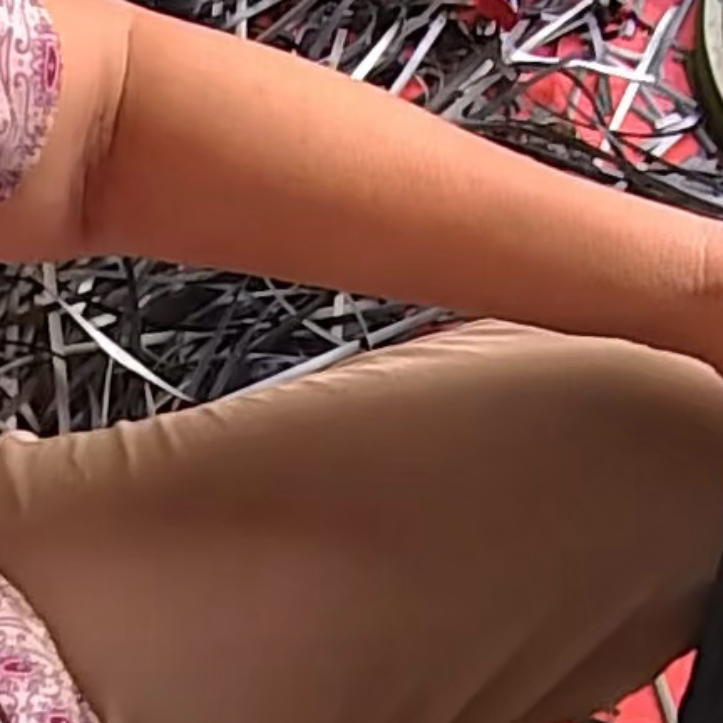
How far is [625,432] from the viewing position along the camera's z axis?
13.50 inches

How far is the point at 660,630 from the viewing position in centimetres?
37.0

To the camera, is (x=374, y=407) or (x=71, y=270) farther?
(x=71, y=270)

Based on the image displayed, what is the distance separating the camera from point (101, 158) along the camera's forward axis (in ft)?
1.033

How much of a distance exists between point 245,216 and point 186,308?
1.619 ft

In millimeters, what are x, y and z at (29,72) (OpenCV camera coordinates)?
(-91, -79, 269)

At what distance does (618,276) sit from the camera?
288mm

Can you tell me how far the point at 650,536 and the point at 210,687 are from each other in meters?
0.166

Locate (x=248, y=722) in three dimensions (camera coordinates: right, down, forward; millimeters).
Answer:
(-40, 131, 371)

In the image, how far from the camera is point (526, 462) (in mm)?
350

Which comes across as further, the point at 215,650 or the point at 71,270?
the point at 71,270

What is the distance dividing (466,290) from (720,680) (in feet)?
0.551

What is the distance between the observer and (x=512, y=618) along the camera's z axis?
352 millimetres

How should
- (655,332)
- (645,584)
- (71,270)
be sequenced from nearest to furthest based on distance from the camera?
(655,332) → (645,584) → (71,270)

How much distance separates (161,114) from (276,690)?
206mm

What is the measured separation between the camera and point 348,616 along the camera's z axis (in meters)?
0.356

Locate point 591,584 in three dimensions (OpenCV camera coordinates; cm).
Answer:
(8.2, 7.8, 34.7)

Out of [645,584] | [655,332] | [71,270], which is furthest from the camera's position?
[71,270]

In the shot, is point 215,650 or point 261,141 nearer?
point 261,141

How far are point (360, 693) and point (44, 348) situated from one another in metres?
0.518

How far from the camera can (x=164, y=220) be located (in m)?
0.327

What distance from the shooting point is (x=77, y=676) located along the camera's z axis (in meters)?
0.373

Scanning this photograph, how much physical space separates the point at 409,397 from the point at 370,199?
9.8 centimetres
